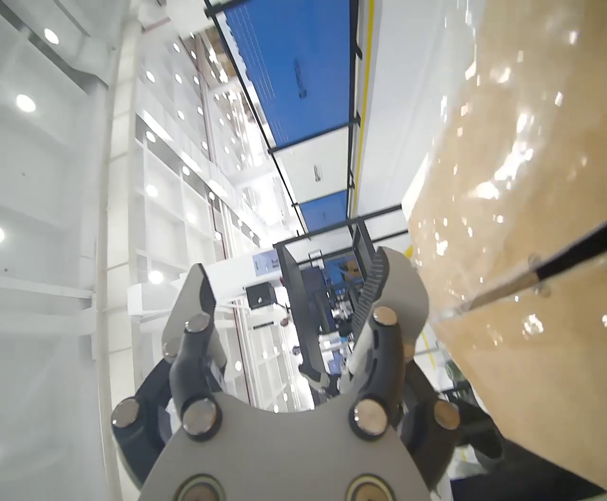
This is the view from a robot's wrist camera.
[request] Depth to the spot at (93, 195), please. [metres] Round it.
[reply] 3.58 m.
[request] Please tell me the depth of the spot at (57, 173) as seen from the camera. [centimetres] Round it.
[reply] 321 cm.
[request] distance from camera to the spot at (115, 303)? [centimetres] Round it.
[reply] 311 cm.
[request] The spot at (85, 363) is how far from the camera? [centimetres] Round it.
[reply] 279 cm.
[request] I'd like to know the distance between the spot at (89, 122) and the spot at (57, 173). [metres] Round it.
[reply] 1.24 m.
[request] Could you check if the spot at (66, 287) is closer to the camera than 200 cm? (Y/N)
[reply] N.
